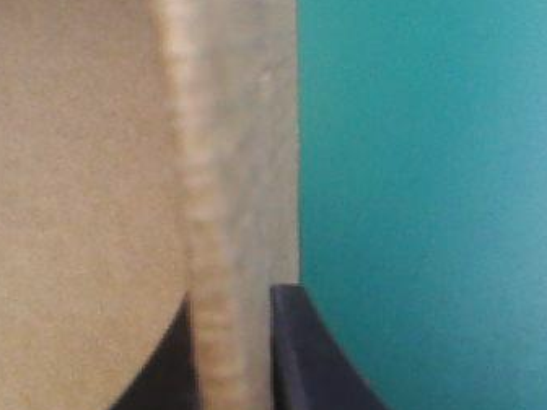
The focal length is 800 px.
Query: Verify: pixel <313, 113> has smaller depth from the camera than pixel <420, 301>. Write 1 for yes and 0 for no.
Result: 0
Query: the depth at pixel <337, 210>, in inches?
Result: 18.7 inches
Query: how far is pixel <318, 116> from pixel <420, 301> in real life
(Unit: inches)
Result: 5.3 inches
